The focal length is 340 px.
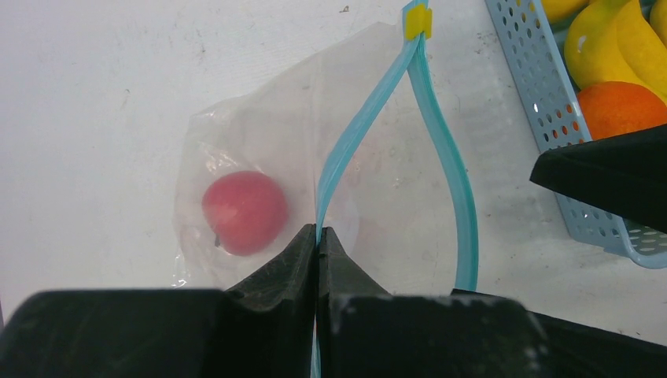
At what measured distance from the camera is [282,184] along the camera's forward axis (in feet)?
1.17

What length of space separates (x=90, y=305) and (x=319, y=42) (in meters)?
0.37

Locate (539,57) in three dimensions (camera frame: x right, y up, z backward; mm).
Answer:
(174, 113, -282)

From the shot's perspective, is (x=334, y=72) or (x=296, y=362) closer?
(x=296, y=362)

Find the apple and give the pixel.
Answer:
(245, 213)

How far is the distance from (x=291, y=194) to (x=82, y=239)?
241 mm

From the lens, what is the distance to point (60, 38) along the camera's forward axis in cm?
38.6

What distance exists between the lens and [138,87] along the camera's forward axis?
14.81 inches

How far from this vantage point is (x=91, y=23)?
0.38 meters

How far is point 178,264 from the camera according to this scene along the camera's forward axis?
1.197 feet

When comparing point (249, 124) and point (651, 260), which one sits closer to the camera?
point (651, 260)

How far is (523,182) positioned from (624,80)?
4.69 inches

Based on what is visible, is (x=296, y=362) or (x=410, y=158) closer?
(x=296, y=362)

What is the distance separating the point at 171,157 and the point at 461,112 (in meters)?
0.31

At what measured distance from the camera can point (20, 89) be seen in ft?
1.27

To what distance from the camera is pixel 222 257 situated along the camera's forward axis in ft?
1.18

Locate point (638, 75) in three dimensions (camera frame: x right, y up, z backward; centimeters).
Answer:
(27.7, 10.7, -30.4)

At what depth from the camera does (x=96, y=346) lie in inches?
1.16
